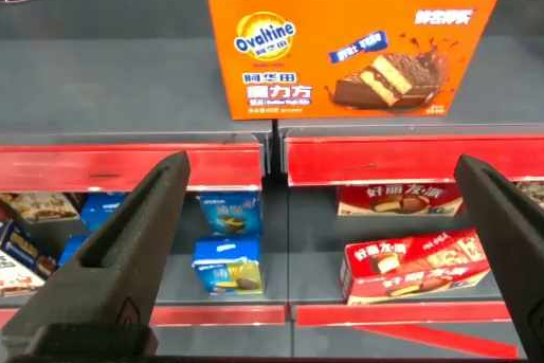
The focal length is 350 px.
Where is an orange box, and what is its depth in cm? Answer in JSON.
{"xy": [345, 51], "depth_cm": 24.3}
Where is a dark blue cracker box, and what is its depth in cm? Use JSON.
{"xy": [224, 254], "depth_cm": 52.9}
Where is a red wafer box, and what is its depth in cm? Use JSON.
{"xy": [401, 268], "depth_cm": 53.4}
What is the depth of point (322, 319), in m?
0.638
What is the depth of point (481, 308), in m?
0.614
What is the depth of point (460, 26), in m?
0.228
